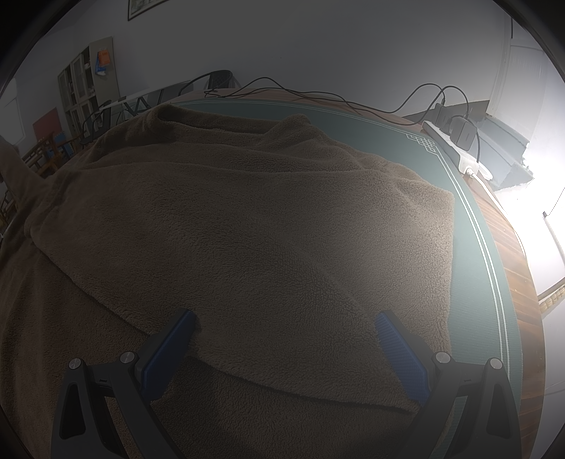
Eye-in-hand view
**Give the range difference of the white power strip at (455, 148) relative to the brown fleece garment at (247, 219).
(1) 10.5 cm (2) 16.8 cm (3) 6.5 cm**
2

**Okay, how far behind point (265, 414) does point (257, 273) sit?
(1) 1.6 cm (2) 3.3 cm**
2

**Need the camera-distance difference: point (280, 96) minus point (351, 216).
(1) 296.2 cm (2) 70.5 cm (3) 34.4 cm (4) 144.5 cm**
3

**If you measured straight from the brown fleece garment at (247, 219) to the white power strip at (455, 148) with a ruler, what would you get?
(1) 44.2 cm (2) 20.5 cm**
1

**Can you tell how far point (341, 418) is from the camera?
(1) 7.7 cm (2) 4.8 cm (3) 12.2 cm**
1

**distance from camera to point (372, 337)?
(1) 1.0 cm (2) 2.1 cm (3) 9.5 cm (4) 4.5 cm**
3

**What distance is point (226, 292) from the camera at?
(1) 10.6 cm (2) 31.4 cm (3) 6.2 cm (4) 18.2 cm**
1

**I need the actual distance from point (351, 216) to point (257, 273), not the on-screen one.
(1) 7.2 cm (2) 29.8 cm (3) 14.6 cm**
1

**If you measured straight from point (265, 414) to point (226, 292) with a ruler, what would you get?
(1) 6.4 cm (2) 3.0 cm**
1

